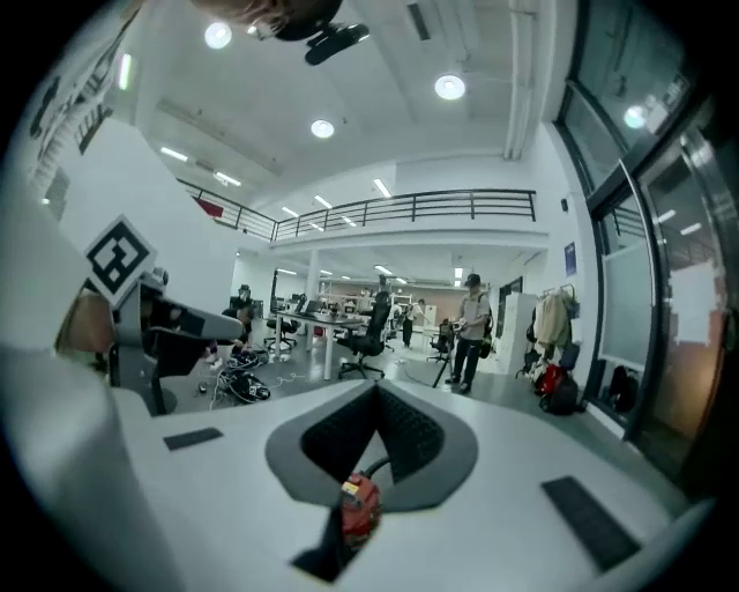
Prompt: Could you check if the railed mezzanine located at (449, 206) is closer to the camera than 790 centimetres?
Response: yes

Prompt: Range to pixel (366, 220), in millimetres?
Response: 4269

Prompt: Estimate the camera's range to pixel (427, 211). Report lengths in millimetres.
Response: 3657

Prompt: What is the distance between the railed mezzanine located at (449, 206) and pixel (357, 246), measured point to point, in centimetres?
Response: 233.9

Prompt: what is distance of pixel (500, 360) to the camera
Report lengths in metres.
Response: 3.543

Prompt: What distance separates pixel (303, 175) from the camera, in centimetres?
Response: 525.1

